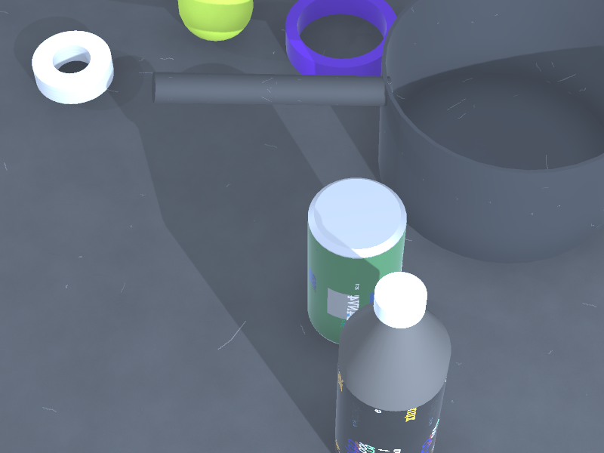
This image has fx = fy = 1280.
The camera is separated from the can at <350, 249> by 83.6 centimetres.
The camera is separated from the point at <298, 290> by 96.2 centimetres.
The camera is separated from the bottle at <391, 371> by 75.1 centimetres.
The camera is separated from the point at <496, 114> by 105.7 centimetres.
